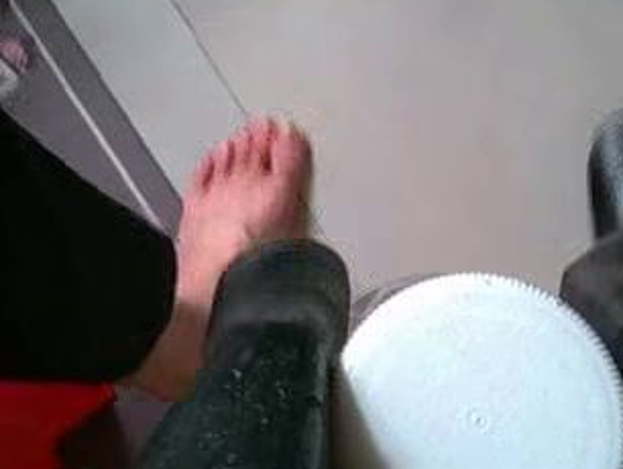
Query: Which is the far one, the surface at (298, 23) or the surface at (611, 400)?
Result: The surface at (298, 23)
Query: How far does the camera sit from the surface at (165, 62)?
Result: 69.9cm
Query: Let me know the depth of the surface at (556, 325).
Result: 7.4cm
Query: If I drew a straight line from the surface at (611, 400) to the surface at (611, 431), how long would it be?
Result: 0.3cm
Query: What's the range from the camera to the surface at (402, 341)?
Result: 7.6cm
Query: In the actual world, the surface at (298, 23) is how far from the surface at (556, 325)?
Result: 60.9cm
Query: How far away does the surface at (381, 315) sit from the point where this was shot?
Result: 7.8cm
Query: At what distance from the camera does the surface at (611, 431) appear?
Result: 7.1cm
